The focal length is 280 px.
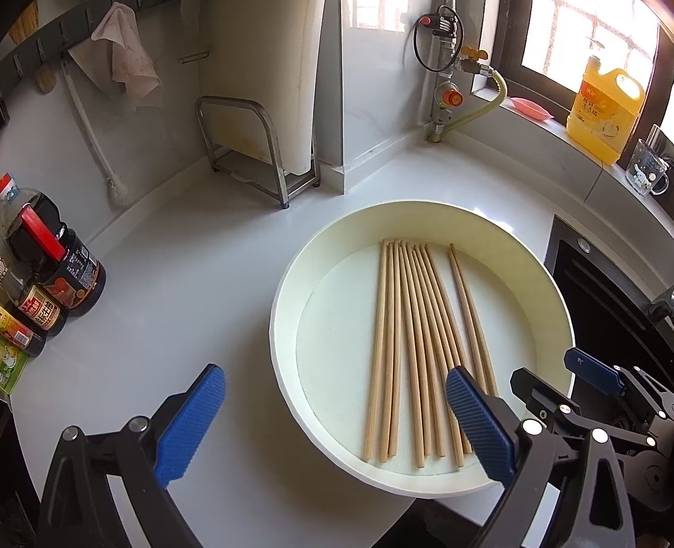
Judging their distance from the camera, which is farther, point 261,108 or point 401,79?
point 401,79

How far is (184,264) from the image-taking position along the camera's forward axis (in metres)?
0.35

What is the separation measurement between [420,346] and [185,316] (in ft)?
0.90

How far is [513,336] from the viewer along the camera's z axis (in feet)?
0.84

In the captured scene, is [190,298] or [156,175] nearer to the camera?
[190,298]

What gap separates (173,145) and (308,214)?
0.29m

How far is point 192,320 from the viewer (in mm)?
303

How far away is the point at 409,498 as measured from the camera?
0.620 feet

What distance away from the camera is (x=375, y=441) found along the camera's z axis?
0.672 feet

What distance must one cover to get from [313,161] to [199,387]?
0.39 m

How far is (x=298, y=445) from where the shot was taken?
0.22 meters

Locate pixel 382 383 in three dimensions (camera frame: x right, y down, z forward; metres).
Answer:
(0.041, 0.099, 0.235)

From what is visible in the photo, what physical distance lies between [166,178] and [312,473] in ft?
1.68

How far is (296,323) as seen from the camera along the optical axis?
266 mm

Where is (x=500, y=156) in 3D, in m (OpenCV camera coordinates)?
(0.347, -0.256, 0.483)

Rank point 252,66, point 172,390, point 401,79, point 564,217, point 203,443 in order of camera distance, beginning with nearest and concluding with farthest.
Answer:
point 203,443 < point 172,390 < point 252,66 < point 401,79 < point 564,217

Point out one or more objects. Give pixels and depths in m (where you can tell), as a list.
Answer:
- round white tray [291, 276]: 0.246 m
- glass mug [645, 167]
- metal rack [277, 163]: 0.347 m
- pink dish [532, 108]: 0.380 m
- yellow detergent jug [607, 112]

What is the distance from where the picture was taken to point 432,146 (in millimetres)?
540
